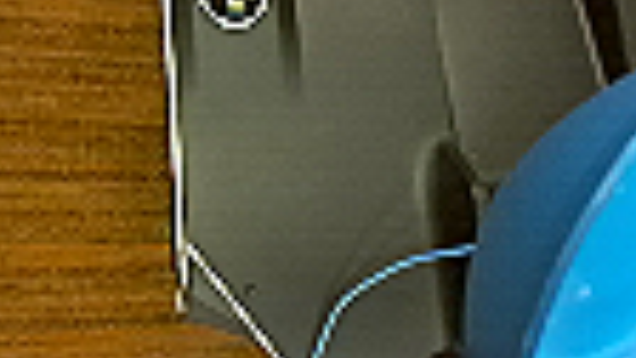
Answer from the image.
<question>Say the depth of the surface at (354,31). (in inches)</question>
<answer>17.4 in</answer>
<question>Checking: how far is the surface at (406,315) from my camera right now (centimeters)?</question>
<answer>40.8 cm</answer>
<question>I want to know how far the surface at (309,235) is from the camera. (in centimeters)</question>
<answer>41.4 cm</answer>
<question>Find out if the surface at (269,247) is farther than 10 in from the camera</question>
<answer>Yes</answer>
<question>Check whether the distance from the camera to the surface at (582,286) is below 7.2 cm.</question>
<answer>No</answer>
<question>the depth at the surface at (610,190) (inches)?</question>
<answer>3.6 in</answer>
